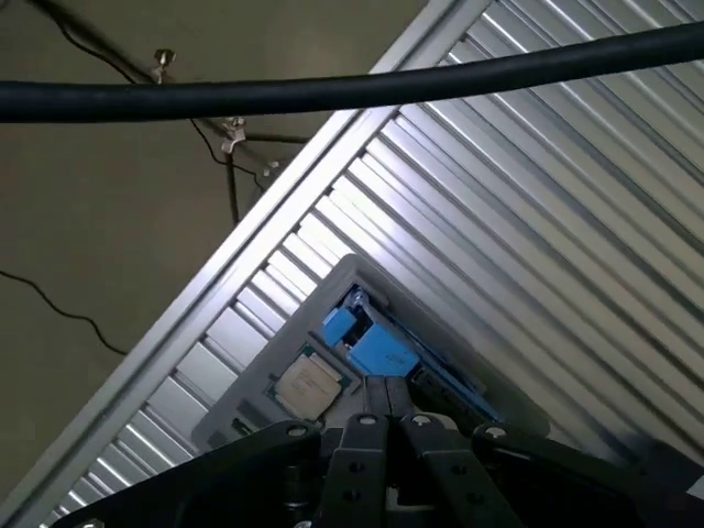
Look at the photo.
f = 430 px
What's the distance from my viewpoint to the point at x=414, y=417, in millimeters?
Around 114mm.

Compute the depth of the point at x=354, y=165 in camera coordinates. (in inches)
About 13.7in from the camera.

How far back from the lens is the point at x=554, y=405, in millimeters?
Somewhere near 350mm.

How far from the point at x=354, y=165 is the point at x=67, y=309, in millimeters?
1252mm

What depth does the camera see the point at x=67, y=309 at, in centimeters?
Somewhere near 125.9cm.

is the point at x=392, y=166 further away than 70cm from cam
no

